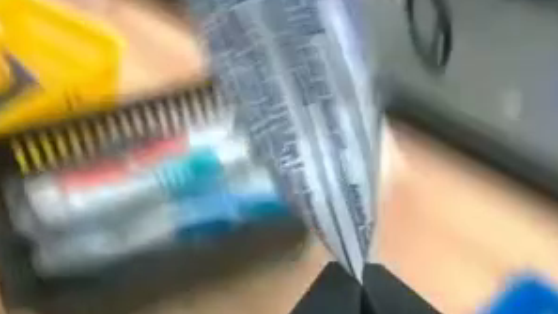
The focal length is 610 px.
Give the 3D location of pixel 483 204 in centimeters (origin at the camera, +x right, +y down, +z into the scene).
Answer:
(12.3, 2.8, 36.0)

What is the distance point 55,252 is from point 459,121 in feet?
0.833

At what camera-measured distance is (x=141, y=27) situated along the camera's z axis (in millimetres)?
483

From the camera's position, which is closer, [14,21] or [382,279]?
[382,279]

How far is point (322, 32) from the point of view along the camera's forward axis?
0.348 ft

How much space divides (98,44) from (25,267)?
153 millimetres

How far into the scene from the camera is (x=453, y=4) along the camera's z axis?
2356mm

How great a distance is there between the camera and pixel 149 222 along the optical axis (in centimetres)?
28.8

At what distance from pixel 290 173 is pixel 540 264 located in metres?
0.270

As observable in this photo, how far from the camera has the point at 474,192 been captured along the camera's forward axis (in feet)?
1.200

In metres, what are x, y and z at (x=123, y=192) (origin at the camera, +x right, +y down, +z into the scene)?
(-0.074, 0.017, 0.293)

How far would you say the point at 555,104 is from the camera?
6.297ft

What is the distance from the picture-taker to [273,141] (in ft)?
0.347

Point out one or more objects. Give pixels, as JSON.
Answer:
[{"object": "clear sachet", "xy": [275, 66]}]

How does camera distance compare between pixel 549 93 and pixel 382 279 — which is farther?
pixel 549 93

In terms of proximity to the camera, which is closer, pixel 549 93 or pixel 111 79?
pixel 111 79

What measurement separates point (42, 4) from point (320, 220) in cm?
34.7

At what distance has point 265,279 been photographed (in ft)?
1.025
